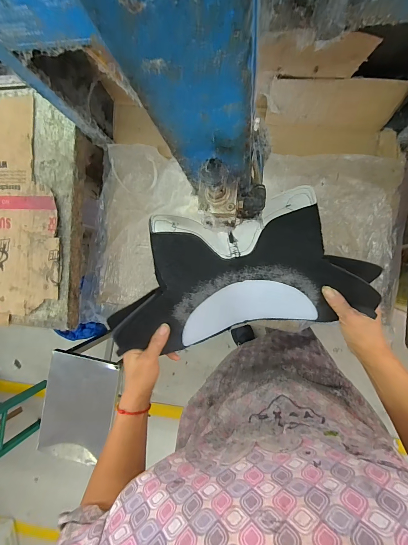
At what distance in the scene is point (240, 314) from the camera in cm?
45.2

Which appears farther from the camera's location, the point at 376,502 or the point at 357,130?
the point at 357,130

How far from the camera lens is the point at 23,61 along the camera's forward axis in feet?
1.290

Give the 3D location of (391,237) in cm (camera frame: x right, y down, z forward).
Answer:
(38.4, -7.2, 56.5)

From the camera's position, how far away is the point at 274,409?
35.2 cm

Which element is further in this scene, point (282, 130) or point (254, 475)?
point (282, 130)

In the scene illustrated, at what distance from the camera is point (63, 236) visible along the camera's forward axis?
58.5 centimetres

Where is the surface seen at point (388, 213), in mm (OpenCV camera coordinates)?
(375, -121, 562)

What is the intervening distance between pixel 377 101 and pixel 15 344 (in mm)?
1698

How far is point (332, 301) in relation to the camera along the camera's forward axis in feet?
1.315

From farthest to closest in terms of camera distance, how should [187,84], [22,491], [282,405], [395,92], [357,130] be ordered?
[22,491] → [357,130] → [395,92] → [282,405] → [187,84]

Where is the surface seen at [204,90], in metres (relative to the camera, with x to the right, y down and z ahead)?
(0.000, -0.089, 0.135)

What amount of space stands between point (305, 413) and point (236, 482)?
0.471 ft

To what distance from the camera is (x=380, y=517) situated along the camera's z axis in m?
0.178

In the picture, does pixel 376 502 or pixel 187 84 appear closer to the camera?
pixel 187 84

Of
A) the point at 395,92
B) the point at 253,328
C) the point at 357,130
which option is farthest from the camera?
the point at 253,328

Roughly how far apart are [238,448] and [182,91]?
0.301m

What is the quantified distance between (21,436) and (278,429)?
57.37 inches

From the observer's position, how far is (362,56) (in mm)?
411

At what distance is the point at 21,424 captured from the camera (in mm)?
1299

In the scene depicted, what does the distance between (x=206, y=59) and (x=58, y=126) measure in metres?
0.610

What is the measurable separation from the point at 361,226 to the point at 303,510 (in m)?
0.529

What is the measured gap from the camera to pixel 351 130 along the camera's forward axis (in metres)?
0.575
